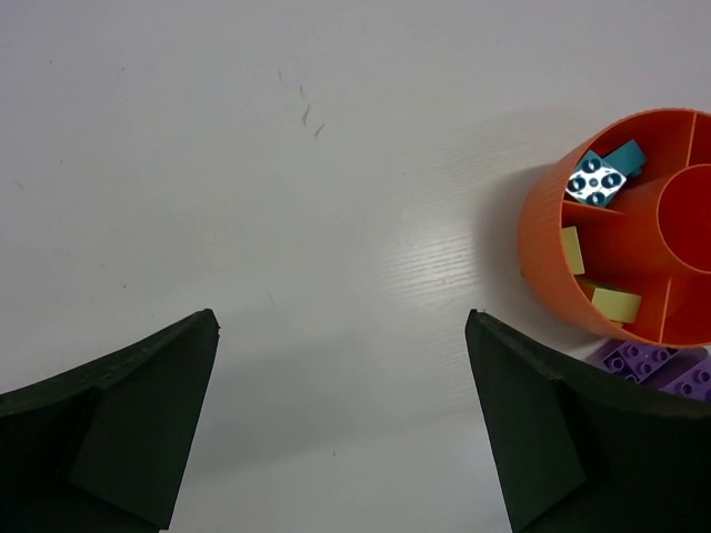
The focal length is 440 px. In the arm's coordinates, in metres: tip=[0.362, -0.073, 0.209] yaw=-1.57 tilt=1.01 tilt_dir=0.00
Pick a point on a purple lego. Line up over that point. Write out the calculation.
Purple lego: pixel (633, 361)
Spot straight below the gripper: (349, 324)
Offset right in the image ≈ 0.218 m
Offset up in the image ≈ -0.030 m
Image right, in the arm's axes = (cos(yaw), sin(yaw)) = (cos(-1.57), sin(-1.57)) = (0.001, -1.000)
Image up, in the arm's axes = (-sin(yaw), cos(yaw)) = (1.000, 0.001)
Move = offset right × image right + offset up × image up = 0.218 × (0.001, -1.000) + (-0.030) × (1.000, 0.001) = (-0.030, -0.218) m
New position = tip + move = (0.362, -0.073) + (-0.030, -0.218) = (0.332, -0.291) m
Length of the move = √((-0.030)² + (-0.218)²) = 0.220 m
Lined up to begin with (within 0.02 m)? 0.220 ≥ 0.02, so no
